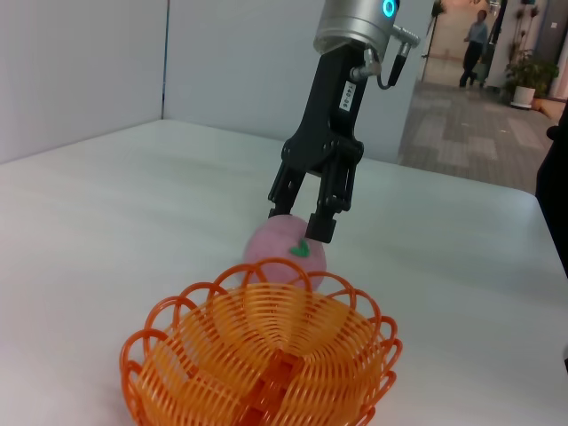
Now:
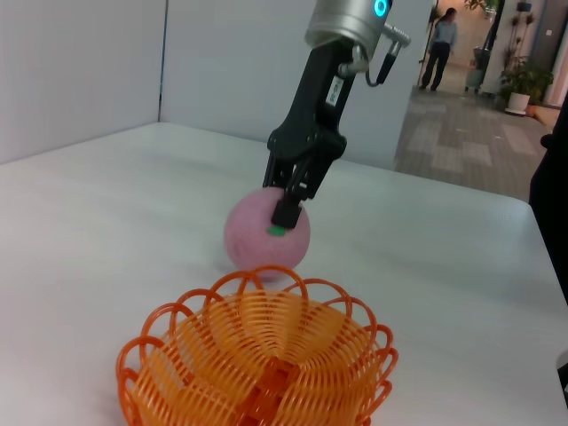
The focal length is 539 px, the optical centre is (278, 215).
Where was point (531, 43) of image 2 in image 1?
[535, 36]
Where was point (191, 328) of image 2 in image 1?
[194, 321]
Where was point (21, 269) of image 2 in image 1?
[26, 266]
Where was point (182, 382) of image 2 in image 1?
[186, 374]
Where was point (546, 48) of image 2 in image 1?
[551, 41]
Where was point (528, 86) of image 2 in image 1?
[533, 79]
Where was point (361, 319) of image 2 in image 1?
[365, 311]
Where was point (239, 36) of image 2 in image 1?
[241, 32]
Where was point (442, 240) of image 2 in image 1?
[447, 232]
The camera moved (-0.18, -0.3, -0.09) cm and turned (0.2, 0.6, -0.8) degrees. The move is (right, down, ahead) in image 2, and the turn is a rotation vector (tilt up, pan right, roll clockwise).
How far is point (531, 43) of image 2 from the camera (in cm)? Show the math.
Same point in image 1: (535, 36)
Lens distortion: small
With the camera's turn undone = (535, 36) rotated by (-0.2, -0.6, 0.8) degrees = (530, 43)
Parallax in x = 530 - 531 = -1 px, too small to triangulate
Estimated depth: about 473.2 cm
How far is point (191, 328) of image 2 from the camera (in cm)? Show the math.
Same point in image 1: (194, 321)
Lens distortion: small
With the camera's turn undone = (194, 321) rotated by (-0.2, -0.6, 0.8) degrees = (187, 322)
Parallax in y = 322 - 328 = -6 px, too small to triangulate
Estimated depth: about 31.2 cm
